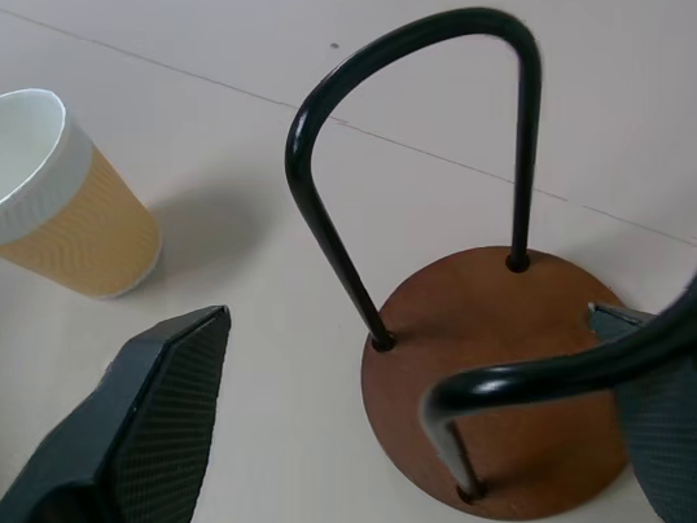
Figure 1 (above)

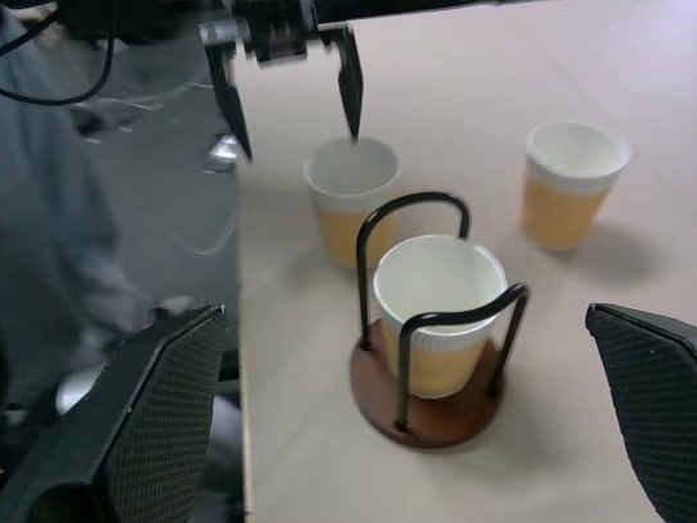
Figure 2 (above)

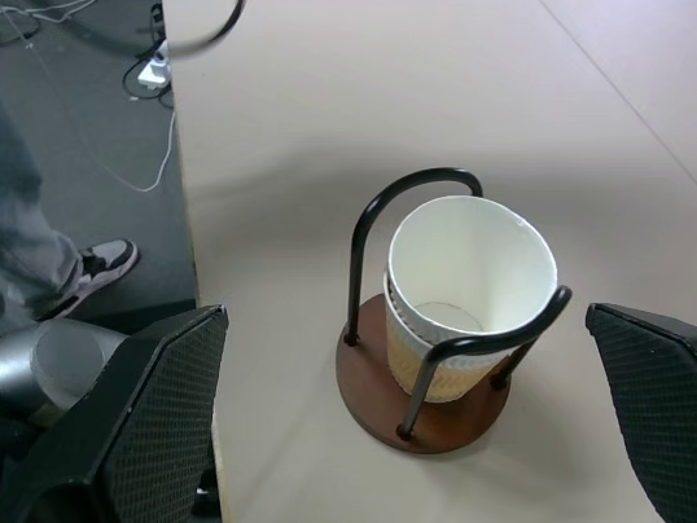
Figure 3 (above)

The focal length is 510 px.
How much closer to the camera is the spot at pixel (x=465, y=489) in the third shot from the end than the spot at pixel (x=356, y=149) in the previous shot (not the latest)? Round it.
22cm
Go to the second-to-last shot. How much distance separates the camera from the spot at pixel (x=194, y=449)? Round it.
8cm
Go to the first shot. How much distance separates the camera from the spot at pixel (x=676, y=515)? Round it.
7cm
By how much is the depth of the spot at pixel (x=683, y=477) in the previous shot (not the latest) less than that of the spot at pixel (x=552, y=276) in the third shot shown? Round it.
13cm
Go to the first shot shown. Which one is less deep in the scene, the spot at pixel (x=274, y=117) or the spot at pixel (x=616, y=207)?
the spot at pixel (x=616, y=207)
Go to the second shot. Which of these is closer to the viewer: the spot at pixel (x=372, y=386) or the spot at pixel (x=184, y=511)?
the spot at pixel (x=184, y=511)
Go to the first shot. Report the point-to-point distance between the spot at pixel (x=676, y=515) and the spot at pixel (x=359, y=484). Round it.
13cm
